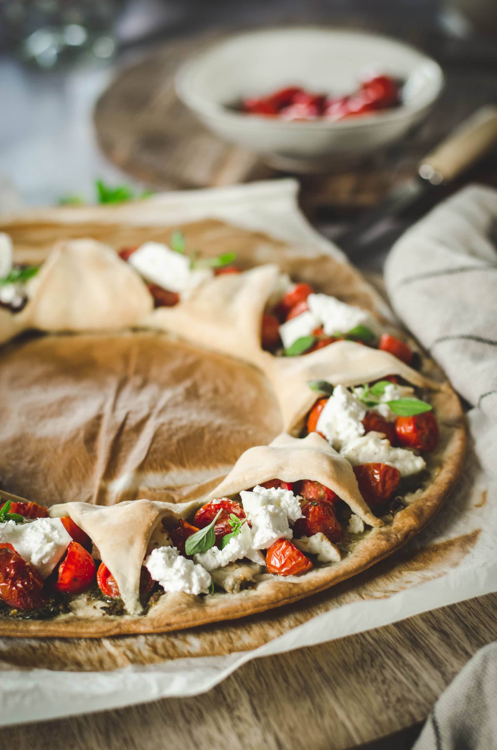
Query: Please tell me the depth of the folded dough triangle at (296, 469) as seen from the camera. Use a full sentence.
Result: Seen from the camera, the folded dough triangle at (296, 469) lies at a depth of 0.404 m.
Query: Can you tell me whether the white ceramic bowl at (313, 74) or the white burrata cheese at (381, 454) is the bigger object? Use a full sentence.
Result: When sizing up the white ceramic bowl at (313, 74) and the white burrata cheese at (381, 454), the larger one is the white ceramic bowl.
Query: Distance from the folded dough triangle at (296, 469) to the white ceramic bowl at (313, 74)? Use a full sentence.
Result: The distance from the white ceramic bowl at (313, 74) to the folded dough triangle at (296, 469) is 0.416 m.
